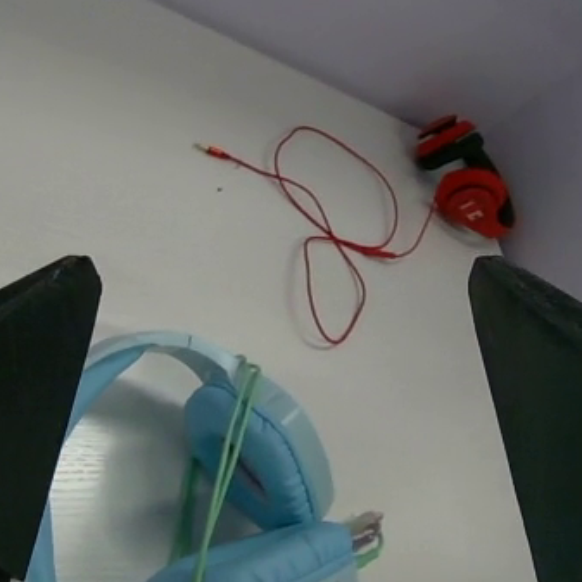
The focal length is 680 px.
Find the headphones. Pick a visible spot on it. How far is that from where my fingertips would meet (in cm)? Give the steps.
Where the fingertips would meet: pixel (280, 268), depth ≈ 14.9 cm
Headphones: pixel (472, 201), depth ≈ 82.9 cm
Ahead = object depth - fingertip depth = 82.9 - 14.9 = 68.0 cm
Right of the fingertips ≈ 20.8 cm
Down from the fingertips ≈ -0.8 cm
Distance = √(ahead² + right² + down²) = √(68.0² + 20.8² + (-0.8)²) = 71.1 cm
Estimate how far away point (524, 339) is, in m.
0.113
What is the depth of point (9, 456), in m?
0.107
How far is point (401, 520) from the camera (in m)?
0.544
